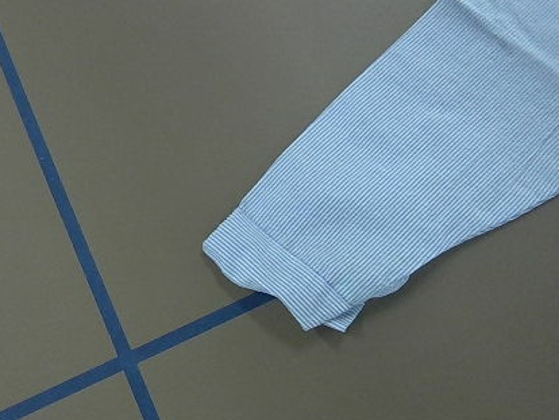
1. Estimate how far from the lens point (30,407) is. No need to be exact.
41 centimetres.
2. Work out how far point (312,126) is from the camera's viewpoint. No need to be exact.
That's 48 centimetres.
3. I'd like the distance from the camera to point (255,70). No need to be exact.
49 centimetres from the camera.
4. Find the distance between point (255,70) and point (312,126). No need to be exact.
Approximately 6 centimetres.
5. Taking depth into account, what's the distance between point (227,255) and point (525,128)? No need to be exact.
About 24 centimetres.
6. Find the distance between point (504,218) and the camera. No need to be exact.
The camera is 46 centimetres from point (504,218).
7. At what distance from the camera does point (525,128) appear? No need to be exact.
It's roughly 49 centimetres from the lens.
